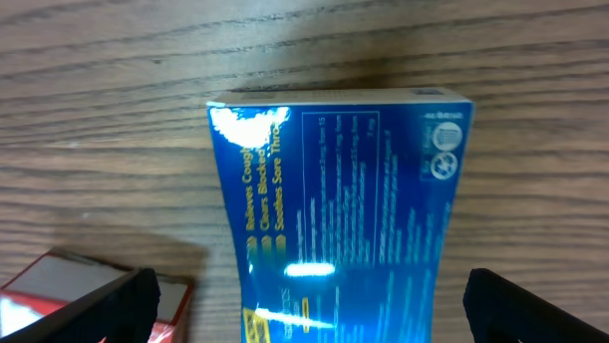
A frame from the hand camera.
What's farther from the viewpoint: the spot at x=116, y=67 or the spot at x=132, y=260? Probably the spot at x=132, y=260.
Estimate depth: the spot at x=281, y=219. I'd estimate 10.8 centimetres.
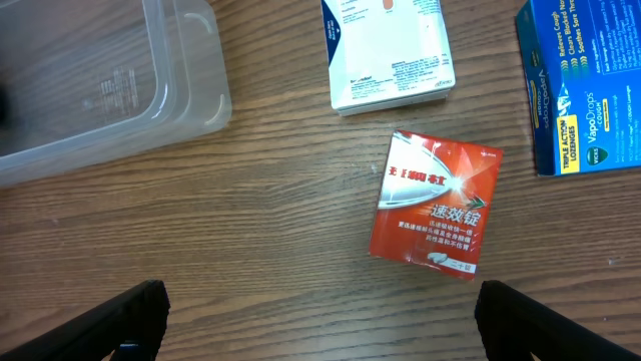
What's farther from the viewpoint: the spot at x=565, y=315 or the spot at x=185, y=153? Probably the spot at x=185, y=153.
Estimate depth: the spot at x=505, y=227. I'd estimate 23.0 centimetres.
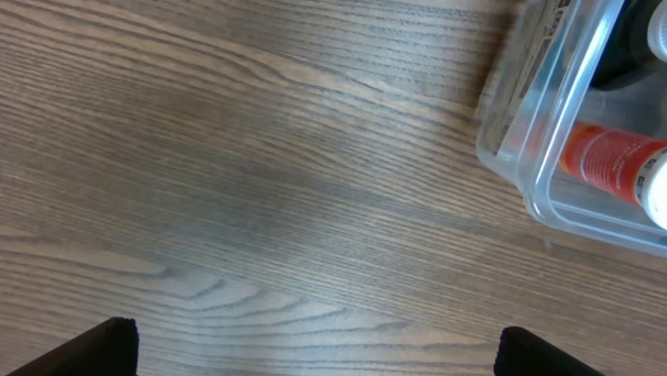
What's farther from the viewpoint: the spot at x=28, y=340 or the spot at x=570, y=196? Probably the spot at x=28, y=340.
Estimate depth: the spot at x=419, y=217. I'd estimate 29.5 centimetres.
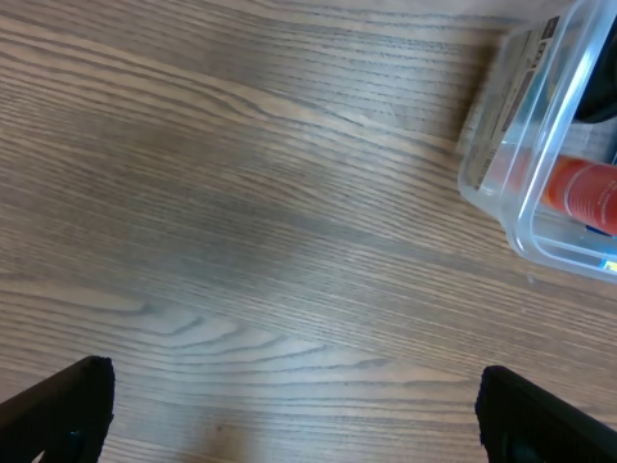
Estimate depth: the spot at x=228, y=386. I'd estimate 31.7 centimetres.
